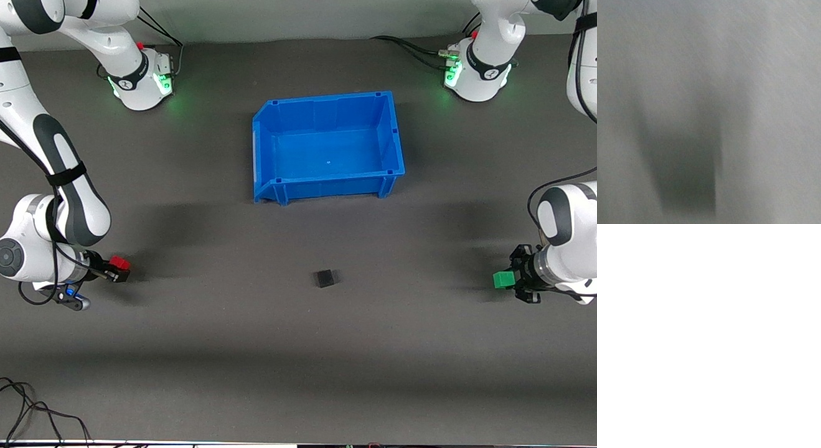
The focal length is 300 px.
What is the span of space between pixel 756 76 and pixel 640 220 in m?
0.115

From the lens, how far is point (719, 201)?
0.183m

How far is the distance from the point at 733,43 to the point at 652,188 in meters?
0.099

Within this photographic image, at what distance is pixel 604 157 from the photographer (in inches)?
7.27

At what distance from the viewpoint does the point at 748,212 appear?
0.183 meters

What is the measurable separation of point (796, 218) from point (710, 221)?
2.11 inches

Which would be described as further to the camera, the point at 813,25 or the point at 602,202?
the point at 602,202

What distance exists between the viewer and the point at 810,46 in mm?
170

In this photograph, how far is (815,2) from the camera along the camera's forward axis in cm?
16.7

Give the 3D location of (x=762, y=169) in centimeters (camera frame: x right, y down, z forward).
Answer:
(3.2, 3.5, 17.9)

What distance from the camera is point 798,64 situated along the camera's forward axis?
0.561 ft

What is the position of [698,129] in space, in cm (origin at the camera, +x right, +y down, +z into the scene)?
(-0.6, 1.0, 17.9)

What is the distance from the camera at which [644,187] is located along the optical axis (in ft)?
0.608

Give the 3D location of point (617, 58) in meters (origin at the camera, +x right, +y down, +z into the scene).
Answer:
(-0.052, -0.030, 0.178)

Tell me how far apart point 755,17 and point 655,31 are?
0.182ft

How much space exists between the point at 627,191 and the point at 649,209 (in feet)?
0.059

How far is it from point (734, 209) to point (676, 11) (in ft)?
0.395

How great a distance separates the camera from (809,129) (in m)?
0.175

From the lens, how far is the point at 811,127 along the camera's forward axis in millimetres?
174

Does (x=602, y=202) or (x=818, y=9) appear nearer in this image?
(x=818, y=9)
